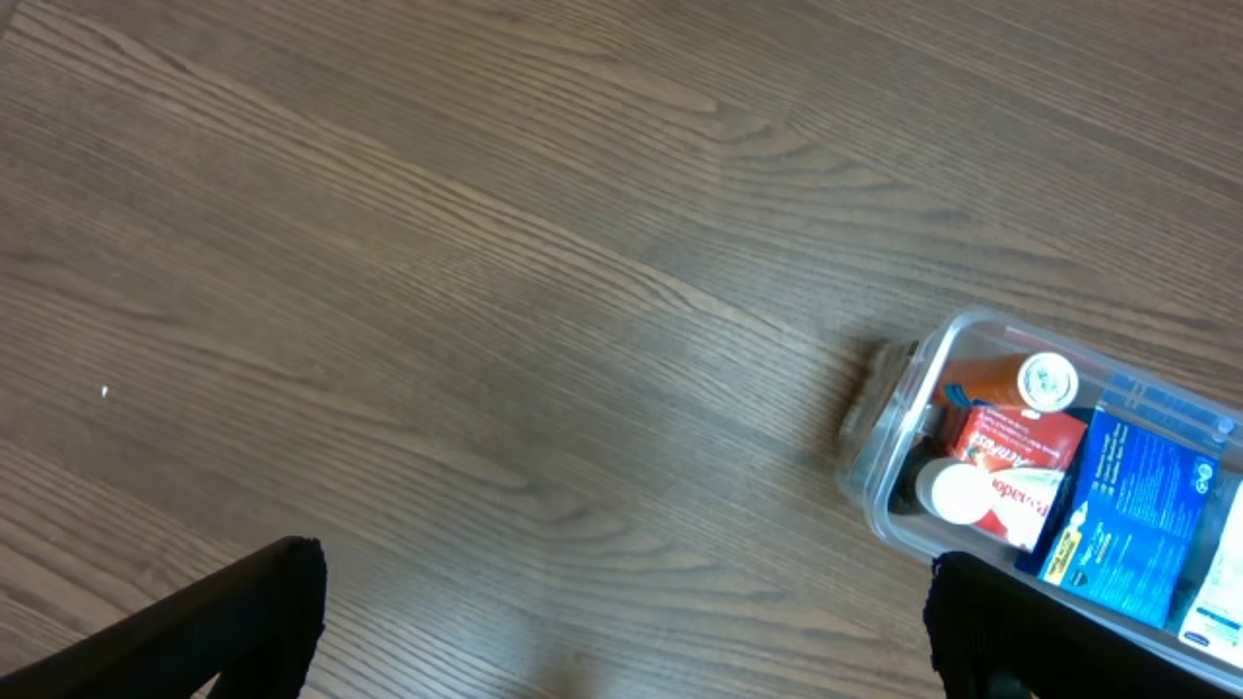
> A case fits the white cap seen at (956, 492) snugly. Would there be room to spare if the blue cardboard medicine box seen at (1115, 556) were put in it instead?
No
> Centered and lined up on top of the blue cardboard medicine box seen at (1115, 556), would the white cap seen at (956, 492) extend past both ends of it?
No
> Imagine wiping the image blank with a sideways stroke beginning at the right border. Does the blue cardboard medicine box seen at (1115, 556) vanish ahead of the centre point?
Yes
